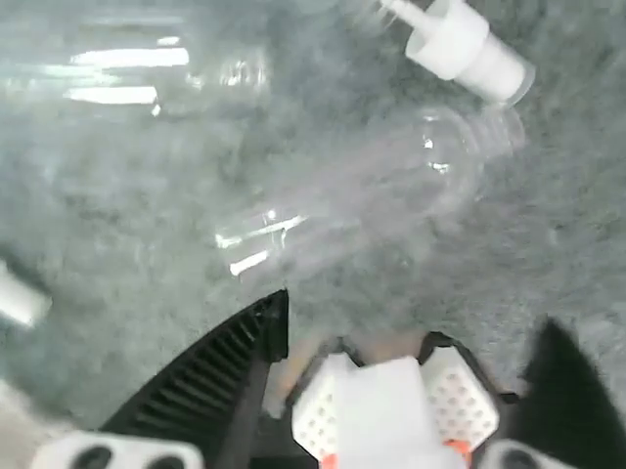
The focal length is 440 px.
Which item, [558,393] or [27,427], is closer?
[558,393]

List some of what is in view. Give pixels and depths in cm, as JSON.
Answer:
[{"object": "slick bottle", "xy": [391, 185], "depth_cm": 18.7}]

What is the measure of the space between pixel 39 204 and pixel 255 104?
0.340 ft

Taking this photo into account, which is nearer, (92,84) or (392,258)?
(92,84)

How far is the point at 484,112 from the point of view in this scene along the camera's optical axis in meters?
0.173

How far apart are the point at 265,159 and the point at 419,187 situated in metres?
0.066

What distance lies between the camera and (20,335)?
223 millimetres

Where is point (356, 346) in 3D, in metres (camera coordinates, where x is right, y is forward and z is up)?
(0.018, 0.231, -0.058)

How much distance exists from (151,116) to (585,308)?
220 mm

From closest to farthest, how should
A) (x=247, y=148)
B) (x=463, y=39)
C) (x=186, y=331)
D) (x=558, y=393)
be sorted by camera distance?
(x=558, y=393)
(x=463, y=39)
(x=247, y=148)
(x=186, y=331)

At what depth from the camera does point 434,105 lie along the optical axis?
0.171 metres

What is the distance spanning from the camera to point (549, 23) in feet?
0.519

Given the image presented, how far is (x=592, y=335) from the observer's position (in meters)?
0.230

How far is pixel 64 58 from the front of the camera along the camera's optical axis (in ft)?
0.529

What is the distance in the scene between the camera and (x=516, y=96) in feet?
0.557

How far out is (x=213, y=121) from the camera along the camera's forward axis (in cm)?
17.3

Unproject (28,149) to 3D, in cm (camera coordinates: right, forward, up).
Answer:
(-11.7, 17.7, 3.4)

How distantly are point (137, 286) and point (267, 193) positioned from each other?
0.080 m
